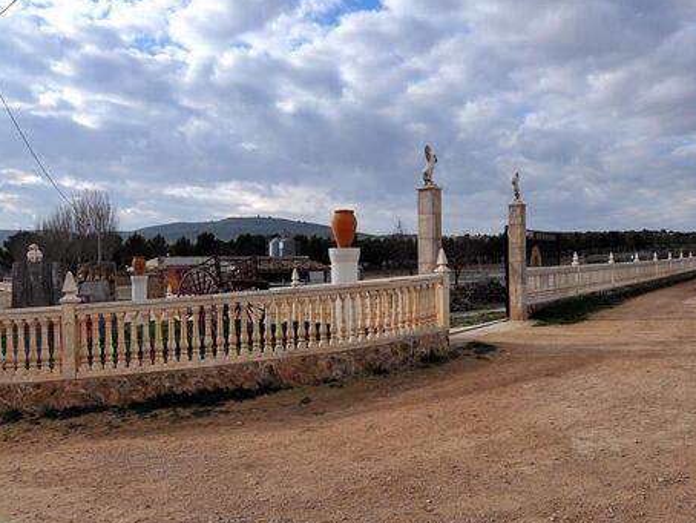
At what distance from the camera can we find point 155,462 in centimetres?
574

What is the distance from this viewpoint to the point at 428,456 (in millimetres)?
5383

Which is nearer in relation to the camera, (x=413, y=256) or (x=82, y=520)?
(x=82, y=520)

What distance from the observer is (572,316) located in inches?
605

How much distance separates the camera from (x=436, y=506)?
428cm

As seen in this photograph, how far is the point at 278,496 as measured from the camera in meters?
4.71

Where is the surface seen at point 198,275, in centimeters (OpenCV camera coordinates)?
(-403, 39, 1801)

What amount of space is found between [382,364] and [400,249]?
4393 centimetres

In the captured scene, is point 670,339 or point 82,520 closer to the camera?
point 82,520

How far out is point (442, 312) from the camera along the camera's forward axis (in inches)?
414

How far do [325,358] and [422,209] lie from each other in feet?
17.2

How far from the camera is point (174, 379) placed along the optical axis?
786 centimetres

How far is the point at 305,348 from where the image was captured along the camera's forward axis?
8562 millimetres

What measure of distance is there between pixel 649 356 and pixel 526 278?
584cm

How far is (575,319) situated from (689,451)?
10.2 metres

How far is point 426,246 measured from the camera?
42.8 feet

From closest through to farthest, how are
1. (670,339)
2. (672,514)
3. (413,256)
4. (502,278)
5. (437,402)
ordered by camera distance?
(672,514) → (437,402) → (670,339) → (502,278) → (413,256)

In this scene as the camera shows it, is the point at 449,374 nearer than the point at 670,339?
Yes

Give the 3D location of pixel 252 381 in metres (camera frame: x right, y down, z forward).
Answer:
(-1.17, 1.48, 8.17)

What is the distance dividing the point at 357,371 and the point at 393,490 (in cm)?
430

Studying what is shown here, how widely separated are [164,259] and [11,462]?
950 inches

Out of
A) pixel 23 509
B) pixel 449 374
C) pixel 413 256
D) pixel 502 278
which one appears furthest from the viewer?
pixel 413 256

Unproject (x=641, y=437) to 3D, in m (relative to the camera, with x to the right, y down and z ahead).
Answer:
(2.46, 1.48, 5.46)
